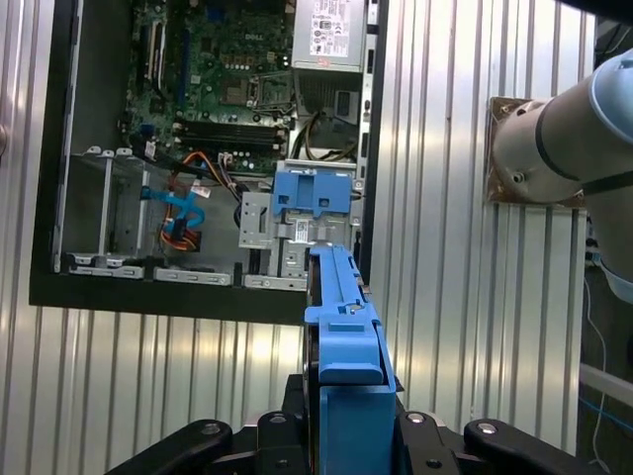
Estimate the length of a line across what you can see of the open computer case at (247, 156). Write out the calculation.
Actual span ≈ 35.4 cm
Opposite edges: (44, 142), (375, 165)
Apparent span = √((375 - 44)² + (165 - 142)²) = 332 px
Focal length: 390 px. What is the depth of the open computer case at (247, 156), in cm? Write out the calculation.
Depth = focal length · actual span / apparent span = 390 · 35.4 / 332 = 41.6 cm
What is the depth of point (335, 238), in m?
0.423
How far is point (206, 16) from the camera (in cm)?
57.4
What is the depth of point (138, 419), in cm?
58.2
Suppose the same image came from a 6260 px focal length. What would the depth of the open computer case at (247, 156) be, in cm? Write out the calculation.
Depth = focal length · actual span / apparent span = 6260 · 35.4 / 332 = 667.5 cm
